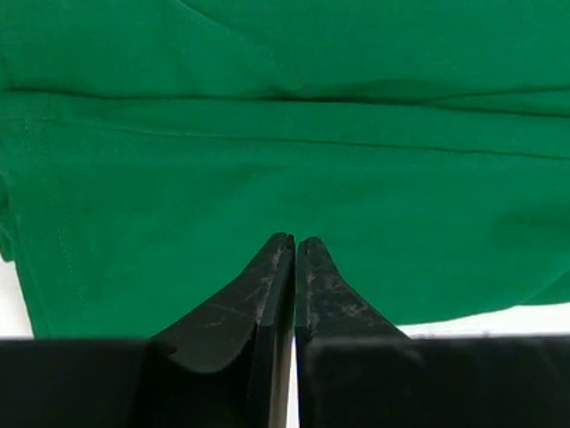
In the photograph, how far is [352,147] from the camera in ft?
0.764

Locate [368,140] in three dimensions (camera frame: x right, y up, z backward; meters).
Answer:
(0.036, 0.032, -0.232)

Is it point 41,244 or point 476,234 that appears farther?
point 476,234

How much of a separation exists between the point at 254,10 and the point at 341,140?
6.3 centimetres

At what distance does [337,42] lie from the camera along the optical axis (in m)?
0.219

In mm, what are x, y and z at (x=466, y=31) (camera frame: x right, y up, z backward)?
(76, 77, -222)

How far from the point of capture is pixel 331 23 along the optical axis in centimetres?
21.6

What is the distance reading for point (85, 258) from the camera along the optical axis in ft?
0.798

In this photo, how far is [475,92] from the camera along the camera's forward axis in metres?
0.232

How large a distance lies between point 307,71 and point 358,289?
0.354ft

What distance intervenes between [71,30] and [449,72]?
0.152 metres

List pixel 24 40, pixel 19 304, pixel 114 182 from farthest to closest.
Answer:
pixel 19 304
pixel 114 182
pixel 24 40

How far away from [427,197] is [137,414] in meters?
0.226

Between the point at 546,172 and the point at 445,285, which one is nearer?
the point at 546,172

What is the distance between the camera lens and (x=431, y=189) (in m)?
0.245

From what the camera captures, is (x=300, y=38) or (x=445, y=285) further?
(x=445, y=285)

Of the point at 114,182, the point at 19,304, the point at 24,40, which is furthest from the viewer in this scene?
the point at 19,304

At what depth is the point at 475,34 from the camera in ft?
0.732

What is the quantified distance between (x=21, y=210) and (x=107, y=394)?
21.8 centimetres

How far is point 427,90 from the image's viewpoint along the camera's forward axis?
0.754ft

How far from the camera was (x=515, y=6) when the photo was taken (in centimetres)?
22.1

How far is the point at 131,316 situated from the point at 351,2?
0.168 metres

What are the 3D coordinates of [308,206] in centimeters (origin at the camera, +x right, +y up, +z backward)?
(1.1, 0.4, -24.3)
